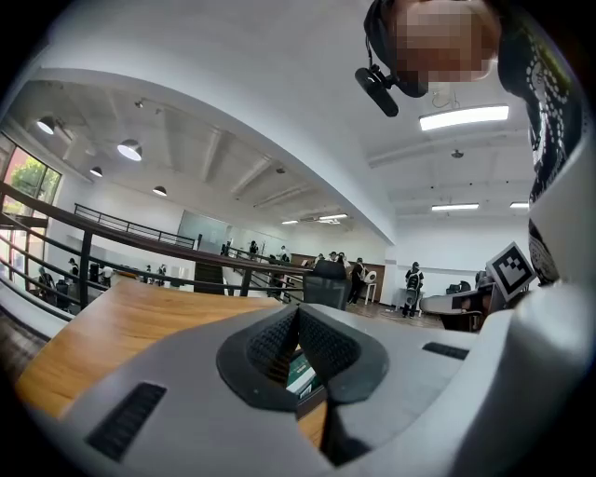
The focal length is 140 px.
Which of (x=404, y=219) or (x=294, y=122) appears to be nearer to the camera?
(x=294, y=122)

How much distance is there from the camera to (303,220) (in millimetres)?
6144

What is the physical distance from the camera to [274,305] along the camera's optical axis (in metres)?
0.906

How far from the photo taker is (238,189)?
5743mm

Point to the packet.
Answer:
[303,373]

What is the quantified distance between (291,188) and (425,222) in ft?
15.568

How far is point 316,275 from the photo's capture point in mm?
1366

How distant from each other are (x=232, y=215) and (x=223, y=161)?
9.024 feet

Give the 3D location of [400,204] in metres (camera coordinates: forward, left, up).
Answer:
(3.736, -3.216, 0.978)

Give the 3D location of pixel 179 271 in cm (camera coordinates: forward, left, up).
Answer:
(440.3, 454.0, -137.6)

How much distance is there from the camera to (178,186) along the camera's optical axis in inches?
186.95

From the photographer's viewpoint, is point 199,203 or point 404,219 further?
point 199,203

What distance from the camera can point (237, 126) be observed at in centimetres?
105.9

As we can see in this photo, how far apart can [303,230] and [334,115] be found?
525.2 centimetres

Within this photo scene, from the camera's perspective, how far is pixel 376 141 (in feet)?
7.463

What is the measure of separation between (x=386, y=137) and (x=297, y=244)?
18.116 feet

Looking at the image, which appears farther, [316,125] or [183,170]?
[183,170]

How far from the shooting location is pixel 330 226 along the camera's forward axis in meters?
6.328
